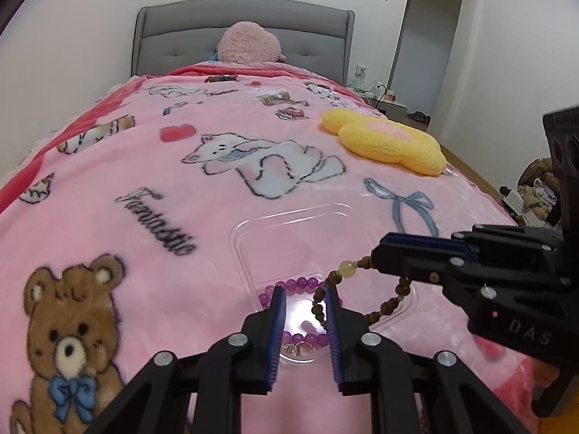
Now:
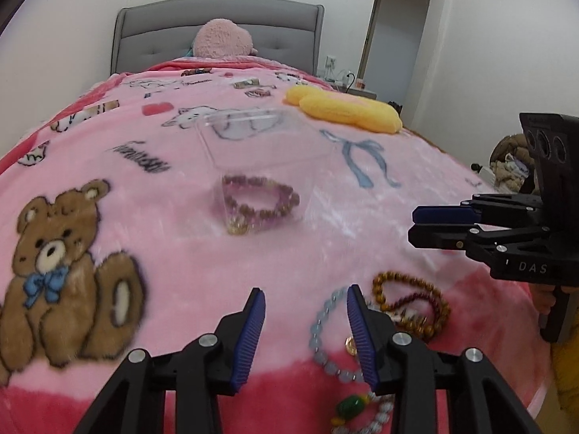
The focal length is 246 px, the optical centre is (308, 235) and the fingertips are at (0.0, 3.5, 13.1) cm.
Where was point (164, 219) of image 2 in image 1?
[200, 339]
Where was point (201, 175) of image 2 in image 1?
[236, 271]
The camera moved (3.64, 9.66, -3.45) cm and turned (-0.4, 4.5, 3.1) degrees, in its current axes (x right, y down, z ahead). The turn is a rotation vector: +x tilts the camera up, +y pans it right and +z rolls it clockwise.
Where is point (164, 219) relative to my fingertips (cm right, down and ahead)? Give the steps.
Same point in image 1: (200, 339)
Lens distortion: too large to triangulate
Estimated depth ≈ 18.7 cm
Right of the camera ≈ -12.5 cm
Down from the camera ≈ -1.4 cm
From the fingertips = (right, down, depth) - fingertips = (-12.5, -1.4, 18.7) - (0.0, 3.5, 13.1) = (-12.5, -4.9, 5.6) cm
Is that point where the fingertips would close? no
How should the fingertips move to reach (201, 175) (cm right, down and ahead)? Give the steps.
Same point in image 1: (236, 271)
Lens distortion: small
Corrected for the turn = (236, 271) rotated by (0.4, -4.5, -3.1) degrees = (217, 275)
Parallax in y = 275 - 175 = 100 px
Pixels from centre = 275 - 235 = 40 px
Depth = (focal length · move down - pixels from centre · move ahead) / parallax = (246 · 9.66 - 40 · (-3.45)) / 100 = (2376.36 - (-138)) / 100 = 2514.36 / 100 = 25.1 cm
Right of the camera ≈ -12.1 cm
Down from the camera ≈ -6.8 cm
From the fingertips = (right, down, depth) - fingertips = (-12.1, -6.8, 25.1) - (0.0, 3.5, 13.1) = (-12.1, -10.3, 12.0) cm
Is that point where the fingertips would close? no
